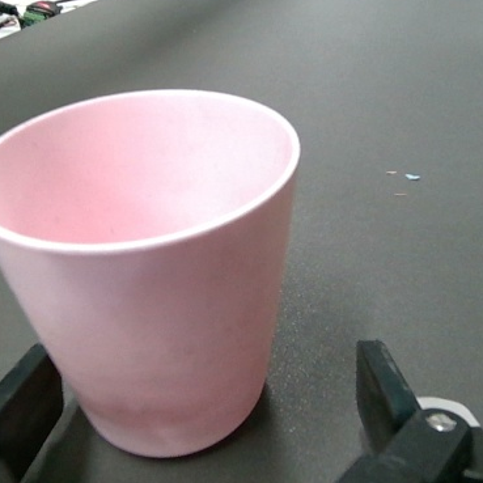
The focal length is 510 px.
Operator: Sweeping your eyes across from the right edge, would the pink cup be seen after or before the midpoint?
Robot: After
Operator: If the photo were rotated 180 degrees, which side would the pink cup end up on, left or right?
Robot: Right
